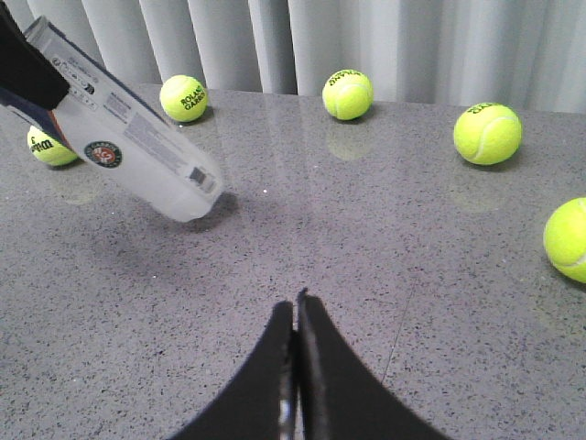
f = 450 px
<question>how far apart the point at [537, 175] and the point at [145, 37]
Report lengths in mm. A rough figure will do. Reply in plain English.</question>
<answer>Going straight from the point at [537, 175] to the point at [145, 37] covers 690 millimeters.</answer>
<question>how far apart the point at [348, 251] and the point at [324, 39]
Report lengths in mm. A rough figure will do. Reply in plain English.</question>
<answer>Going straight from the point at [348, 251] to the point at [324, 39] covers 386 millimeters.</answer>
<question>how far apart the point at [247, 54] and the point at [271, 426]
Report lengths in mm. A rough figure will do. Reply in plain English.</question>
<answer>Going straight from the point at [247, 54] to the point at [271, 426] covers 749 millimeters.</answer>
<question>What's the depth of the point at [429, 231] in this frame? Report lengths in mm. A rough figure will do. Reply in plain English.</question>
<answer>In camera coordinates, the point at [429, 231] has a depth of 429 millimeters.</answer>
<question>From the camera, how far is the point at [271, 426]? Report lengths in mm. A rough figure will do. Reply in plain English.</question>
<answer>The point at [271, 426] appears at a camera distance of 64 millimeters.</answer>
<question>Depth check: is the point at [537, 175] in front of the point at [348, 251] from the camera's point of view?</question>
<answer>no</answer>
